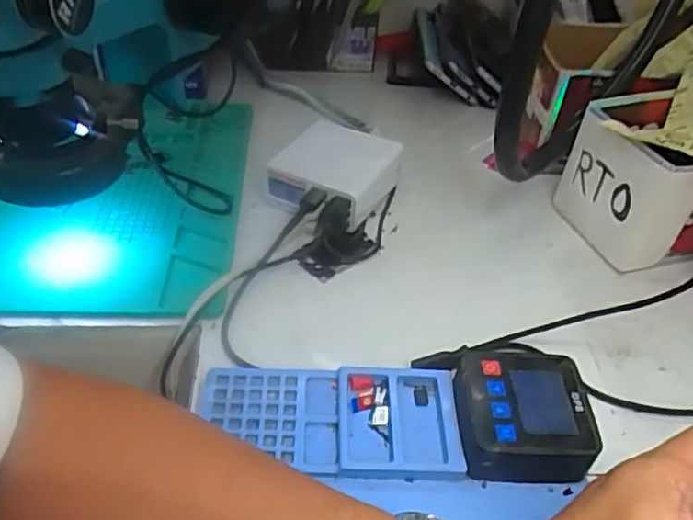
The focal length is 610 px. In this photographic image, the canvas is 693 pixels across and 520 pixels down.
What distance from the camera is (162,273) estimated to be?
0.459m

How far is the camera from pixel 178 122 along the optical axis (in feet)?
2.008

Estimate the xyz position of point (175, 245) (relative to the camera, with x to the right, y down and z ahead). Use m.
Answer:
(-0.135, -0.010, 0.480)

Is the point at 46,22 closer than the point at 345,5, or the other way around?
the point at 46,22

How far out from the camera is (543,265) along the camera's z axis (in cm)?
49.4

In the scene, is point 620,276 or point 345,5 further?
point 345,5

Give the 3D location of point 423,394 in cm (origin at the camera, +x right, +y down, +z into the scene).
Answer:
(4.7, 8.3, 37.2)

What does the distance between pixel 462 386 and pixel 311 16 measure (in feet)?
1.619

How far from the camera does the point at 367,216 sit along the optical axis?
0.524 metres

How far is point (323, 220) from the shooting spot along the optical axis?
19.34 inches

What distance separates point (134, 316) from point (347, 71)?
16.93 inches

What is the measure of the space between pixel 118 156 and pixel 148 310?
106mm

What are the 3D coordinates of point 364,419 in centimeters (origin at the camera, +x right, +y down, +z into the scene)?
(1.1, 9.5, 35.6)

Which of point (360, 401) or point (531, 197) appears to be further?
point (531, 197)

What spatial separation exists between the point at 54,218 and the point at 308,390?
0.910 feet

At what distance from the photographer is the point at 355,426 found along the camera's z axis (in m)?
0.351

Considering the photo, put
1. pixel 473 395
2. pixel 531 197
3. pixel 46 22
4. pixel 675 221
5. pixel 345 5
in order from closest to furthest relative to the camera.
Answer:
pixel 46 22, pixel 473 395, pixel 675 221, pixel 531 197, pixel 345 5

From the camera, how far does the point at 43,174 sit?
1.232 ft

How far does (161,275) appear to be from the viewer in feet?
1.499

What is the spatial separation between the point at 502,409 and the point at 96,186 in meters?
0.277

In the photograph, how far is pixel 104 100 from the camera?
435mm

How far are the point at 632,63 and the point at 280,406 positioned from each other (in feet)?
1.277

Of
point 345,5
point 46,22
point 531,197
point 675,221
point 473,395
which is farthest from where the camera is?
point 345,5
